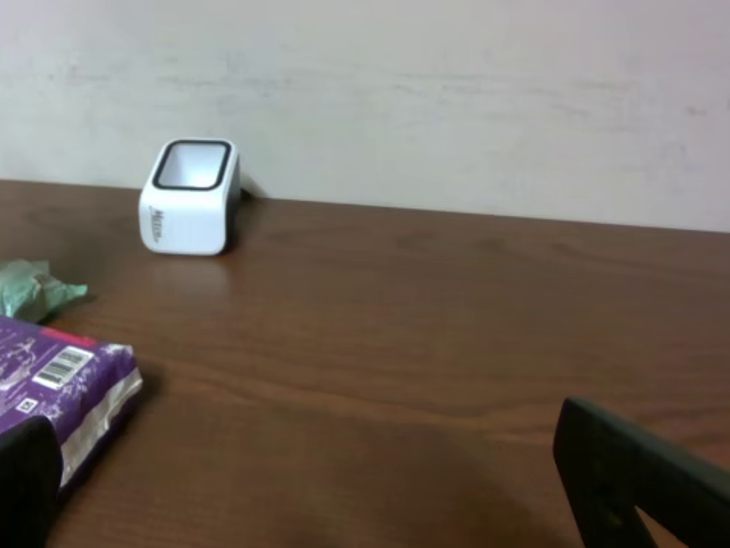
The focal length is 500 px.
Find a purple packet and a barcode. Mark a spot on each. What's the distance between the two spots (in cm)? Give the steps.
Purple packet: pixel (0, 372), depth: about 26.5 cm
Barcode: pixel (67, 363), depth: about 27.7 cm
Offset in the image plane: about 3.1 cm
Depth offset = 27.7 - 26.5 = 1.2 cm
Total distance = sqrt(offset in the image plane^2 + depth offset^2) = sqrt(3.1^2 + 1.2^2) = 3.3 cm
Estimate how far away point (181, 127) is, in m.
0.599
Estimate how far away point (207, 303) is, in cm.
43.0
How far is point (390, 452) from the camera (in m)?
0.293
